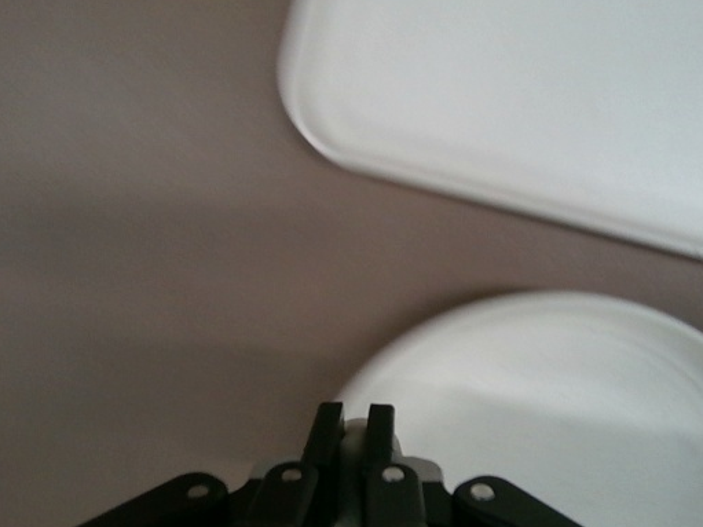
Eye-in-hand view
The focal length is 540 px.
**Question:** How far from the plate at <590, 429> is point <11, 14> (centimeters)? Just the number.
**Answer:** 29.0

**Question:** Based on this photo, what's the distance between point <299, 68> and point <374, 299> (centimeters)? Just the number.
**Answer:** 9.8

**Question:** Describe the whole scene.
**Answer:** A black gripper with its fingers close together reaches in from the bottom edge, over a plain brownish surface. A round white dish lies just beyond it at the lower right, and a white tray-like object with a rounded corner is at the upper right. The left side of the surface is empty apart from soft shadows.

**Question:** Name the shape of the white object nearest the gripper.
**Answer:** Round

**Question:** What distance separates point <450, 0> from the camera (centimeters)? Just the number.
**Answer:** 20.5

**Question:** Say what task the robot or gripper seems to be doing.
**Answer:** Possibly handling white dishes

